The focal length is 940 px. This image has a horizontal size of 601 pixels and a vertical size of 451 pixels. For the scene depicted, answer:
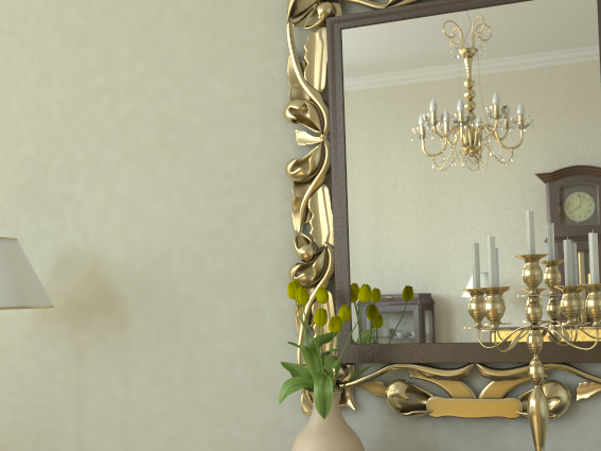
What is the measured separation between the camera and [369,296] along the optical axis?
8.36 ft

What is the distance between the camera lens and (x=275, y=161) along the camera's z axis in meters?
2.99

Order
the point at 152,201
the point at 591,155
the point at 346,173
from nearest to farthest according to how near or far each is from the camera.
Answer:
1. the point at 591,155
2. the point at 346,173
3. the point at 152,201

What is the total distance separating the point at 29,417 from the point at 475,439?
1566mm

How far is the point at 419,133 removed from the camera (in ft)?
9.11

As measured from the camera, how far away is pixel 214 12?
310 cm

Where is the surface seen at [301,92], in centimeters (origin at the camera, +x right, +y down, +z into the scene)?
(0, -41, 295)

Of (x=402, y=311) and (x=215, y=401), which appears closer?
(x=402, y=311)

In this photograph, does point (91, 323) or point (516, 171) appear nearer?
point (516, 171)

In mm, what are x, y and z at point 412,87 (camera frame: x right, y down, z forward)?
(327, -402, 2794)

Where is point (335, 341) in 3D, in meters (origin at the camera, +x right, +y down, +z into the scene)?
(0.11, 0.35, 2.84)

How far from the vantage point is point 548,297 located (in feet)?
8.59

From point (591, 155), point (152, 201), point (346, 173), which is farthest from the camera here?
point (152, 201)

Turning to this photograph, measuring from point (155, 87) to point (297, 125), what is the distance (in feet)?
1.76

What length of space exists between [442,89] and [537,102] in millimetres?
271

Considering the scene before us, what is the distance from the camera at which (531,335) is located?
2386 millimetres

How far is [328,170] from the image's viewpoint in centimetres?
288

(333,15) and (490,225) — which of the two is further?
(333,15)

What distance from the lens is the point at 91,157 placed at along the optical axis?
3236mm

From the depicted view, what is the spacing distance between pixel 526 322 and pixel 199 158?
116 cm

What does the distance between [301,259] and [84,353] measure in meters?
0.88

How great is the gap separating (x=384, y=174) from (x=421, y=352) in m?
0.53

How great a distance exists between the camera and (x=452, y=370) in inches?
106
